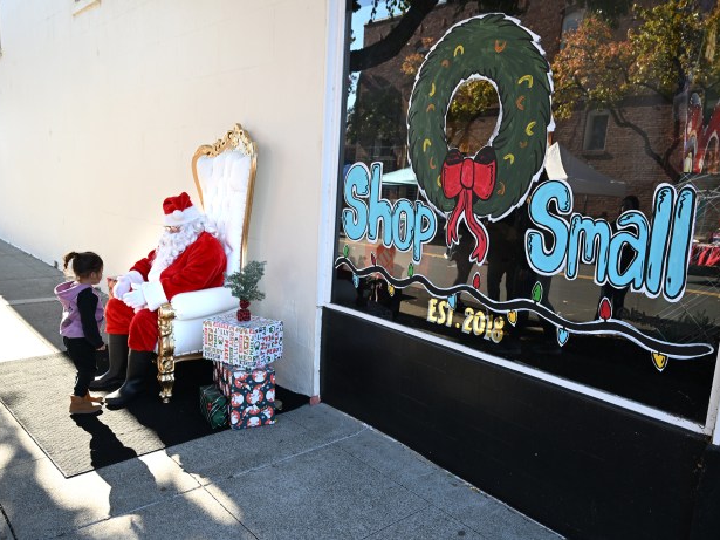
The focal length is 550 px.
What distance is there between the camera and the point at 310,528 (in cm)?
244

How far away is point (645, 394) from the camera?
218 cm

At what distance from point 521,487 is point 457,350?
0.71m

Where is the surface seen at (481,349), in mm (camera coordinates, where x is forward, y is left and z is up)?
(2770, -613, -401)

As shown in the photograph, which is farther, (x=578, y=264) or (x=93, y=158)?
(x=93, y=158)

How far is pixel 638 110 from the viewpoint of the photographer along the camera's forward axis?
2.15 m

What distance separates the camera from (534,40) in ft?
8.11

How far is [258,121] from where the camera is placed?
4.01 meters

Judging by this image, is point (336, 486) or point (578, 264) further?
point (336, 486)

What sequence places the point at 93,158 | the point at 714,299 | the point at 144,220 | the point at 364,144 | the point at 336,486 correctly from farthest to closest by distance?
1. the point at 93,158
2. the point at 144,220
3. the point at 364,144
4. the point at 336,486
5. the point at 714,299

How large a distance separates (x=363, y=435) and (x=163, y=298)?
1.61 m

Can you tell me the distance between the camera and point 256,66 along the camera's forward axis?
3950mm

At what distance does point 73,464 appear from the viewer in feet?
9.43

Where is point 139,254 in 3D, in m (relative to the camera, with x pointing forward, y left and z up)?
(5.75, 2.30, 0.16)

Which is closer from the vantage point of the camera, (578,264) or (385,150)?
(578,264)

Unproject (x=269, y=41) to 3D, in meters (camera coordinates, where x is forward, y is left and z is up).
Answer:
(3.81, 0.62, 1.58)

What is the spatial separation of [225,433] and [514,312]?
1855 mm

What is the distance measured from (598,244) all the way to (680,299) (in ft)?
1.22

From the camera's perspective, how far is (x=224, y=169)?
4.16 metres

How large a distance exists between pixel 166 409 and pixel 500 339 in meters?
2.24

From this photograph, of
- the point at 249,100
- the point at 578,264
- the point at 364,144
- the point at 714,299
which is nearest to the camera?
the point at 714,299

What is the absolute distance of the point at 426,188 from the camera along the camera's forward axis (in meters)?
3.01

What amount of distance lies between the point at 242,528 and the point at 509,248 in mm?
1761
